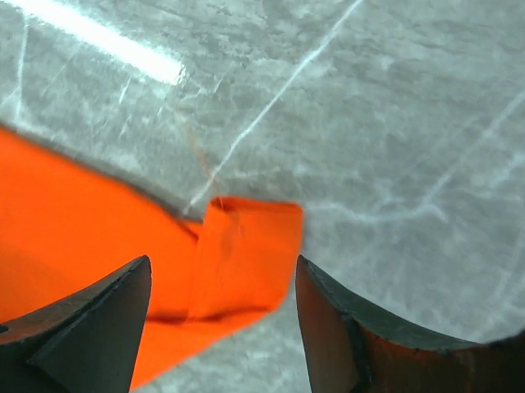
Prompt: Which way is the orange cloth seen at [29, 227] from the gripper, left or right?
Response: left

Prompt: Would moving the gripper 10 cm in its pointing direction leave it still before the orange cloth?
Response: No.

